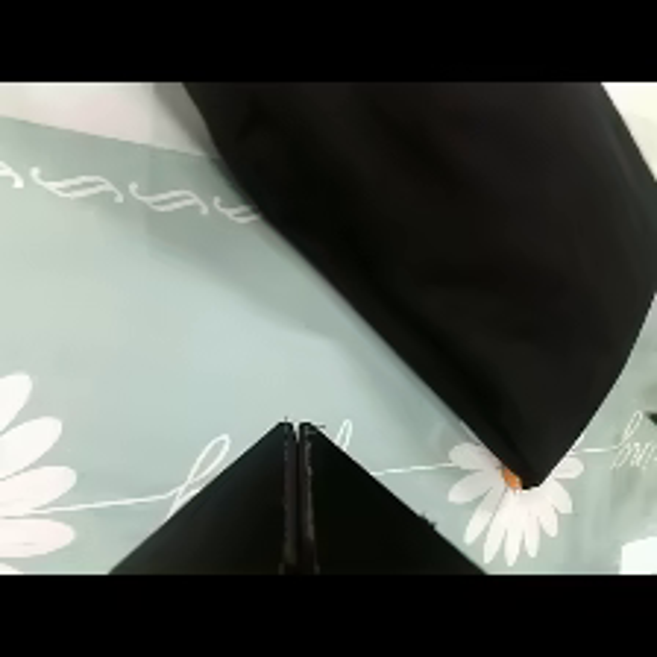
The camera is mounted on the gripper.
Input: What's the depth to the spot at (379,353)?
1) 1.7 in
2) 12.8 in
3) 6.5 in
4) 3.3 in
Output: 2
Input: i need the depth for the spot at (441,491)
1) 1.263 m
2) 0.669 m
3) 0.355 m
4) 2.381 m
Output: 3
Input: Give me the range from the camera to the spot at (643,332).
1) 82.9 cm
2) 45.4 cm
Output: 2
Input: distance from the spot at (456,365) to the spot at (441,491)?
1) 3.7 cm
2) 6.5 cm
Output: 2
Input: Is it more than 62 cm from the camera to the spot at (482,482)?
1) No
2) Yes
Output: 1
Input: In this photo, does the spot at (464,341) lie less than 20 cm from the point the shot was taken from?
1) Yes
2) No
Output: 2
